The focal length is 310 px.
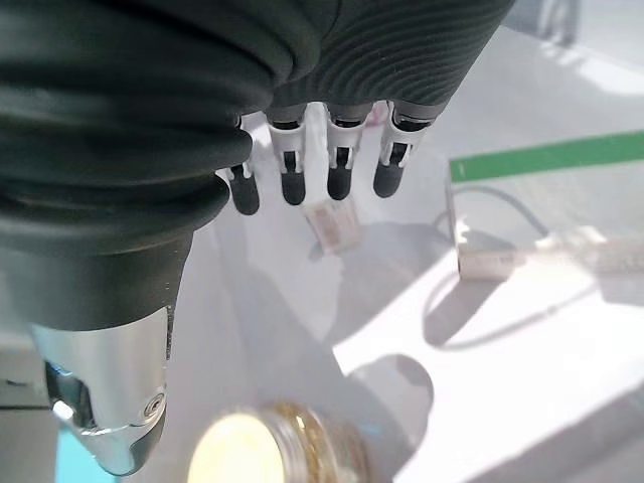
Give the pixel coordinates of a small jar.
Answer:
(282,453)

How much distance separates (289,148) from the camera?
15.3 cm

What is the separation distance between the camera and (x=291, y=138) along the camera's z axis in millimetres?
148
